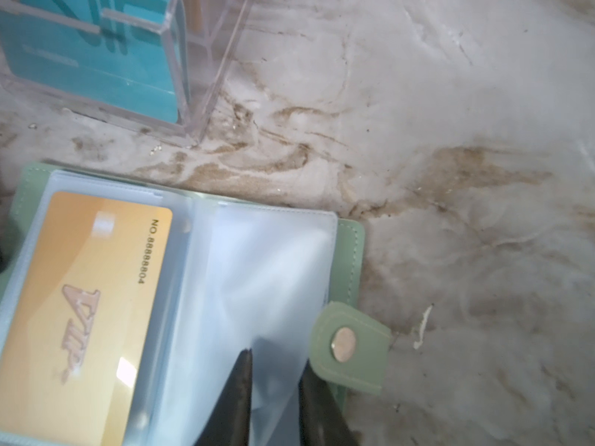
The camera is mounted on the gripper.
The camera is separated from the spot at [511, 422] by 110 mm.
The camera is separated from the spot at [19, 96] by 115 mm.
The camera is separated from the spot at [407, 414] by 107 mm.
The camera is separated from the holder near [353, 255] by 116 mm.
The camera is separated from the spot at [551, 254] by 124 mm.
The camera is separated from the spot at [491, 202] by 126 mm.
From the spot at [98, 222] to the holder near [353, 255] it is 111 mm.
The spot at [511, 422] and the spot at [407, 414] are 42 mm apart.
